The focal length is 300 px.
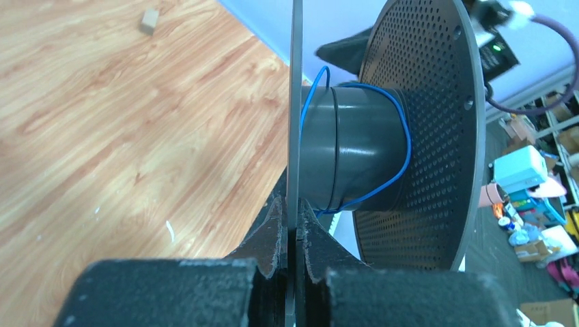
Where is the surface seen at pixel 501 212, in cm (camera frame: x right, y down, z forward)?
(220.8, 50.1, 312.5)

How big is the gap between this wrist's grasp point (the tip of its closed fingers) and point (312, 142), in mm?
34

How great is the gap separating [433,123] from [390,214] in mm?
61

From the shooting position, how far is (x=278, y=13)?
31.70 inches

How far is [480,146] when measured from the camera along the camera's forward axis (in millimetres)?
102

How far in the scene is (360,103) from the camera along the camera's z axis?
0.166m

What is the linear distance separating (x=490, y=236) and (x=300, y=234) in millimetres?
3384

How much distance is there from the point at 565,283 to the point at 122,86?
4.448m

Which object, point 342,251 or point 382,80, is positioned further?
point 382,80

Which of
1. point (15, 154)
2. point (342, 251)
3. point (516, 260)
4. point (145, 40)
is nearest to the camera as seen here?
point (342, 251)

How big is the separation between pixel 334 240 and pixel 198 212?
0.456 metres

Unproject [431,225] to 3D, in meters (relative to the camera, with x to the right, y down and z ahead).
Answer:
(0.060, 0.026, 0.129)

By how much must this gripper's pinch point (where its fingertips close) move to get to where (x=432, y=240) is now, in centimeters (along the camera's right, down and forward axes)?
(6.1, 1.5, -2.2)

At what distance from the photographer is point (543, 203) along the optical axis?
319.3 cm

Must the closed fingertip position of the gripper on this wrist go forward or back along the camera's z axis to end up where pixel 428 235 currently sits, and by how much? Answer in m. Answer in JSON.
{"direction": "back", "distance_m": 0.019}

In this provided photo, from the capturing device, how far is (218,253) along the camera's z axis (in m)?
0.496

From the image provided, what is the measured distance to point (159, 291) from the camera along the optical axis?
31 mm

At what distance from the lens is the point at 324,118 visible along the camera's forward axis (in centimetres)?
16.3

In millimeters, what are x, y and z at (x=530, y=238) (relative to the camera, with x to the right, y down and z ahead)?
(2431, 750, 3007)

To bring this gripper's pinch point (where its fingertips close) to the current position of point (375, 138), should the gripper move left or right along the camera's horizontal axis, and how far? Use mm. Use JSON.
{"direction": "right", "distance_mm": 45}

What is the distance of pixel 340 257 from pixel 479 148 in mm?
66

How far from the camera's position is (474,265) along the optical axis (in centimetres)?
245.9

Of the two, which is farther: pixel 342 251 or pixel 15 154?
pixel 15 154

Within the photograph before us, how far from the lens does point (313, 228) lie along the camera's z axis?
100 mm

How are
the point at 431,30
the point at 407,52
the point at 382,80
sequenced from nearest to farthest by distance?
the point at 431,30
the point at 407,52
the point at 382,80

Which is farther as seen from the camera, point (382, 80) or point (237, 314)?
point (382, 80)

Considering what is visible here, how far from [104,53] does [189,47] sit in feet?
0.564
